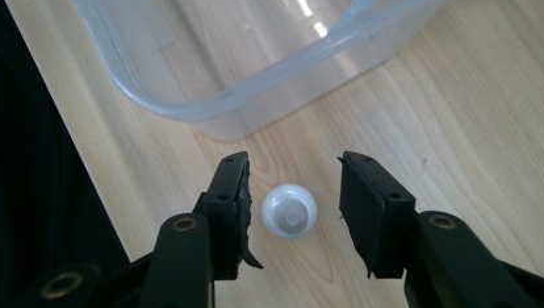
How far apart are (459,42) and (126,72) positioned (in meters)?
0.231

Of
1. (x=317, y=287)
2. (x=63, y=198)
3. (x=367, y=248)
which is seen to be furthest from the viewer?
(x=63, y=198)

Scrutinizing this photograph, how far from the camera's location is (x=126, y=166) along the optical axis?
20.9 centimetres

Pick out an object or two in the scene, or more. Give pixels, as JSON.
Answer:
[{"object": "bottle cap", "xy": [289, 210]}]

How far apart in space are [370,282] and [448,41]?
188 mm

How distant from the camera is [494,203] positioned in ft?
0.667

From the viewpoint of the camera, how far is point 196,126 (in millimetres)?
211

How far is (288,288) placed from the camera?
19.9 centimetres

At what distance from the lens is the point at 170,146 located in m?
0.210

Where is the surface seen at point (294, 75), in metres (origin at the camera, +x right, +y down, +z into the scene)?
(0.010, -0.032, 0.119)

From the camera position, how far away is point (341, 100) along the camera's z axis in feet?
0.696

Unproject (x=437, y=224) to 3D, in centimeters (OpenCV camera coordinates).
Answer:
(3.9, 1.6, 6.6)

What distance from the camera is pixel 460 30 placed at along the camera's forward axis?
0.712ft

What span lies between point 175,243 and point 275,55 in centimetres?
18.2

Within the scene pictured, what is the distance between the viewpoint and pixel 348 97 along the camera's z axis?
0.696 feet

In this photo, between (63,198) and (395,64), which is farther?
(63,198)
